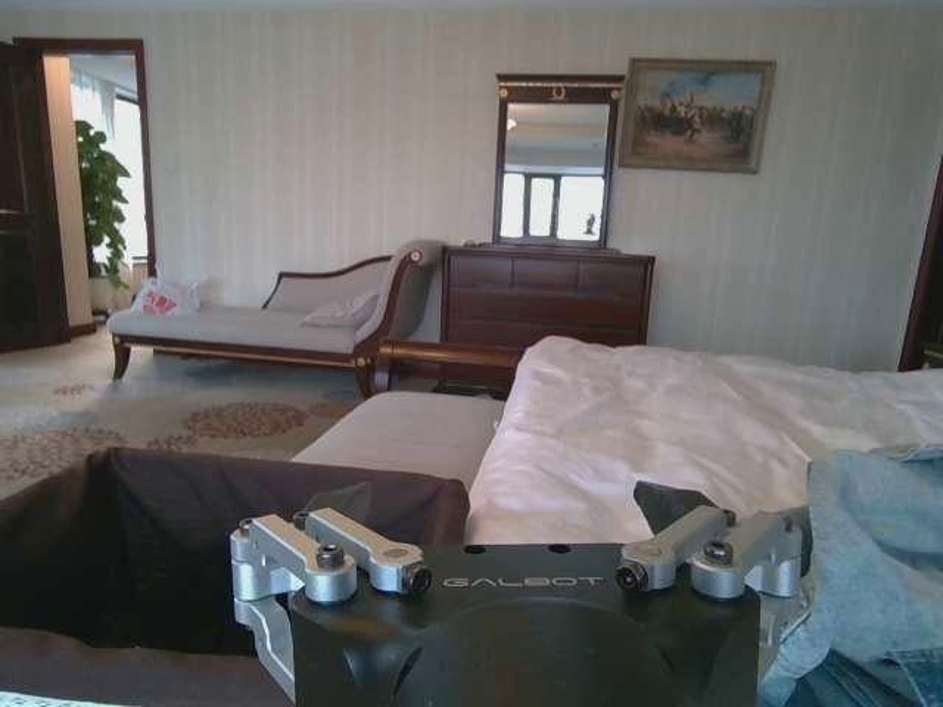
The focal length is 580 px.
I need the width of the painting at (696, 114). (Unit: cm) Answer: Roughly 79.1 cm.
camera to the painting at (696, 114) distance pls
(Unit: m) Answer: The camera is 3.352 m from the painting at (696, 114).
